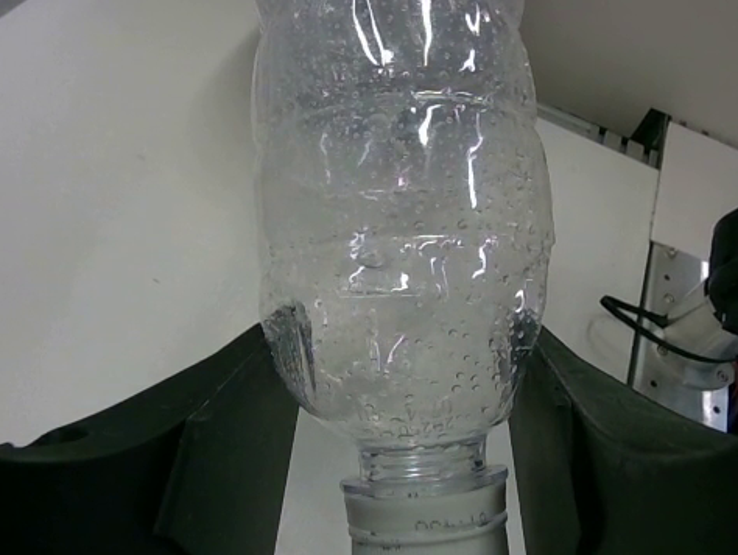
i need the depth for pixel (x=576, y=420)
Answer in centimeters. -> 7.9 cm.
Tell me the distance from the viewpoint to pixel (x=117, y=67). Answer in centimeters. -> 61.9 cm.
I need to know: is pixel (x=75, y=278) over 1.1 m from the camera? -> No.
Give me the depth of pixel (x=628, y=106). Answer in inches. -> 27.9 in.
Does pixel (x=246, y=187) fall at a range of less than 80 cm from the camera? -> Yes.
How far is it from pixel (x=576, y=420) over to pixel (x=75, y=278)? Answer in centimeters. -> 49.5 cm.
